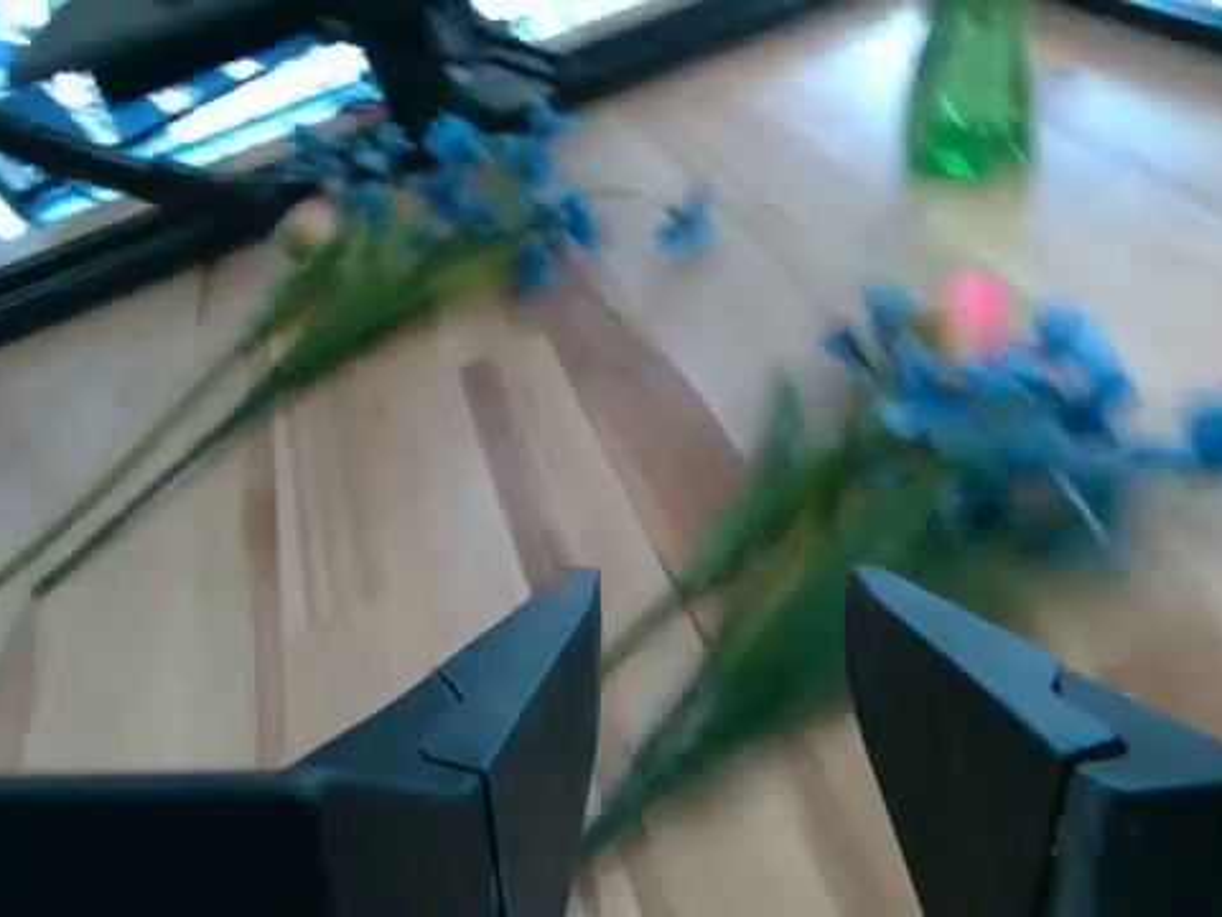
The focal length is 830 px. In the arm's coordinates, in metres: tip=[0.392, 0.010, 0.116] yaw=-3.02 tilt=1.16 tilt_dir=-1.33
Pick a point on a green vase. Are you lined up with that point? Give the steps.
Green vase: at (973, 75)
Spot straight below the gripper: (838, 904)
Error right in the picture ≈ 0.115 m
Error up in the picture ≈ 0.329 m
Picture right, in the arm's axes = (cos(yaw), sin(yaw)) = (cos(-3.02), sin(-3.02)) = (-0.993, -0.121)
Picture up, in the arm's axes = (-sin(yaw), cos(yaw)) = (0.121, -0.993)
Move = error right × picture right + error up × picture up = 0.115 × (-0.993, -0.121) + 0.329 × (0.121, -0.993) = (-0.074, -0.341) m
New position = tip + move = (0.392, 0.010) + (-0.074, -0.341) = (0.318, -0.331) m
Distance to move = √((-0.074)² + (-0.341)²) = 0.349 m
Lined up (within 0.02 m)? 0.349 ≥ 0.02, so no
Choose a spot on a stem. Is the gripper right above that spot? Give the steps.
Stem: at (225, 365)
Spot straight below the gripper: (838, 904)
Error right in the picture ≈ -0.275 m
Error up in the picture ≈ 0.272 m
Picture right, in the arm's axes = (cos(yaw), sin(yaw)) = (cos(-3.02), sin(-3.02)) = (-0.993, -0.121)
Picture up, in the arm's axes = (-sin(yaw), cos(yaw)) = (0.121, -0.993)
Move = error right × picture right + error up × picture up = -0.275 × (-0.993, -0.121) + 0.272 × (0.121, -0.993) = (0.306, -0.237) m
New position = tip + move = (0.392, 0.010) + (0.306, -0.237) = (0.698, -0.227) m
Distance to move = √(0.306² + (-0.237)²) = 0.387 m
Lined up (within 0.02 m)? 0.387 ≥ 0.02, so no
